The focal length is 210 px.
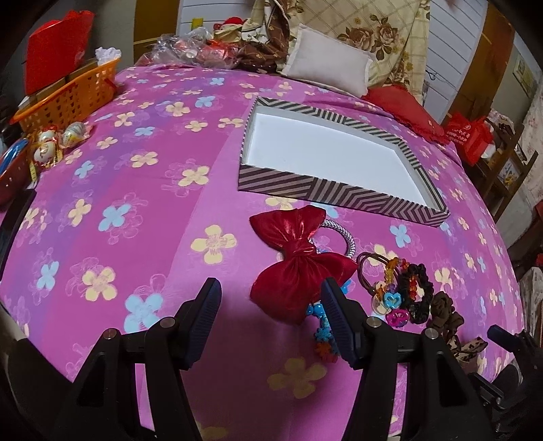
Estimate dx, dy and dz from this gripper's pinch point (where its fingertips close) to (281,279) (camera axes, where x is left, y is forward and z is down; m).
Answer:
(-0.007, 0.026, 0.005)

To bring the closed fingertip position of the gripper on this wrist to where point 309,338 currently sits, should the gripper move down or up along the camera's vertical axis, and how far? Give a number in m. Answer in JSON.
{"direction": "down", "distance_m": 0.055}

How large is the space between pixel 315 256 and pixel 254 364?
9.8 cm

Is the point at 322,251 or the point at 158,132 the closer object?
the point at 322,251

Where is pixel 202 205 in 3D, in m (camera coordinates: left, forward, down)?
(0.072, 0.209, -0.023)

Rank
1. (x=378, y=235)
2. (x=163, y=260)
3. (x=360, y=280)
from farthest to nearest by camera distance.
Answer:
(x=378, y=235)
(x=360, y=280)
(x=163, y=260)

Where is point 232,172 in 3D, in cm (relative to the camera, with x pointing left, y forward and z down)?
(4.8, 24.7, -6.8)

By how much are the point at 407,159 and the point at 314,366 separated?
0.419 m

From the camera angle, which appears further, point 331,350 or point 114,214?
point 114,214

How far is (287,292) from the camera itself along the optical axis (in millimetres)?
151

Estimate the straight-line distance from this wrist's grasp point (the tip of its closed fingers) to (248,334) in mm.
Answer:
53

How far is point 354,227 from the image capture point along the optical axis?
23.1 centimetres

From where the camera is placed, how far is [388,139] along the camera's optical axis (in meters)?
0.380

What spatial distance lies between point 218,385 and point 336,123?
44.2 cm

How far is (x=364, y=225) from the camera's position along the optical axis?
0.778 feet

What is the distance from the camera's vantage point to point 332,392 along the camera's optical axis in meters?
0.123

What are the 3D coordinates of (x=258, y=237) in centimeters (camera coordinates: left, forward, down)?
(1.3, 19.9, 1.0)

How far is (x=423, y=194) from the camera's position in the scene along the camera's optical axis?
31.0 cm

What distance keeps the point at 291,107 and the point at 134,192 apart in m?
0.306

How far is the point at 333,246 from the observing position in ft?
0.687

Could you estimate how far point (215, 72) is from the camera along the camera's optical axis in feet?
1.787

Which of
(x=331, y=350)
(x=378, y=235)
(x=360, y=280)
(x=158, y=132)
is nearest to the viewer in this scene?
(x=331, y=350)

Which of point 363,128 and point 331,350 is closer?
point 331,350

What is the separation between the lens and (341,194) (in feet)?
0.738

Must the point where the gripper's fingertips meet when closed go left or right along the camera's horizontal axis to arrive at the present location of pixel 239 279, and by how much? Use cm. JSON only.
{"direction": "left", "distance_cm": 2.7}

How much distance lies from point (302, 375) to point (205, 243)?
0.142m

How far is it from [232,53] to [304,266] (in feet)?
3.202
